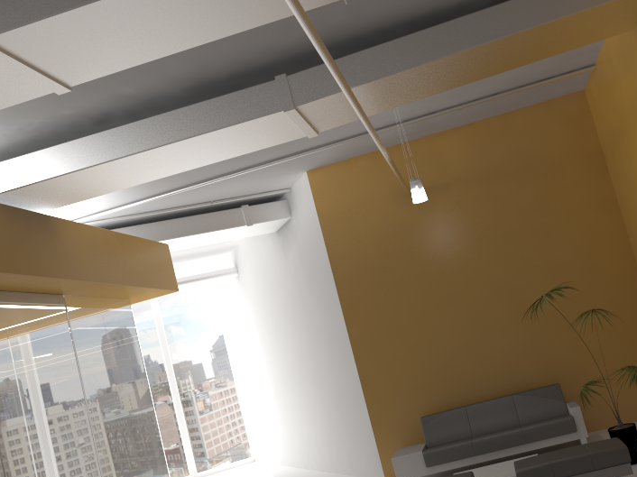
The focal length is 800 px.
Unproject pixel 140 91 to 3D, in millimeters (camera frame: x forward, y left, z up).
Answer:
(7228, 1576, 1302)

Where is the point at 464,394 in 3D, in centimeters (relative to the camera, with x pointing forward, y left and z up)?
(1080, -199, -213)

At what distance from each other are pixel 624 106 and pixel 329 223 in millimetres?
4346

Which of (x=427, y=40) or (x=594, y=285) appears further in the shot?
(x=594, y=285)

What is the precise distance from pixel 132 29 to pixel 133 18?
0.47 feet

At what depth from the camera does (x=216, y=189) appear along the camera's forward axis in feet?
37.2

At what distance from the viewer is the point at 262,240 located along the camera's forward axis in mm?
14418

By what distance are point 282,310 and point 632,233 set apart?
6.16 metres

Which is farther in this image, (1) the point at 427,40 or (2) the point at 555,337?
(2) the point at 555,337

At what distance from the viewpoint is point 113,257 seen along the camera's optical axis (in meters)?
9.74

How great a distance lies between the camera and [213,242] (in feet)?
42.7

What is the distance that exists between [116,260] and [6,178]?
239 centimetres

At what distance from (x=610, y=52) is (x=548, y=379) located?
4.34 meters

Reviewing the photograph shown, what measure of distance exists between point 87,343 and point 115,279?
82 centimetres

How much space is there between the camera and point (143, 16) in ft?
16.5

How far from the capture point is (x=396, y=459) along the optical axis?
9881 mm

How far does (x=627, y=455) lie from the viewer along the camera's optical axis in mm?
6866

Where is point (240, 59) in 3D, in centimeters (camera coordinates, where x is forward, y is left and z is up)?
(707, 68, 156)

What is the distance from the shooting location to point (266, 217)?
12.5 metres

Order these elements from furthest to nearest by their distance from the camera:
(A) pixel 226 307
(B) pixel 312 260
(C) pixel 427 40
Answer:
(A) pixel 226 307, (B) pixel 312 260, (C) pixel 427 40

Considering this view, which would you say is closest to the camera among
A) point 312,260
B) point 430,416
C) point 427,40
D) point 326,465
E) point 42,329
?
point 427,40

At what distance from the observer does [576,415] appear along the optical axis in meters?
9.49

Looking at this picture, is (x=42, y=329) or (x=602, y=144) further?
(x=602, y=144)
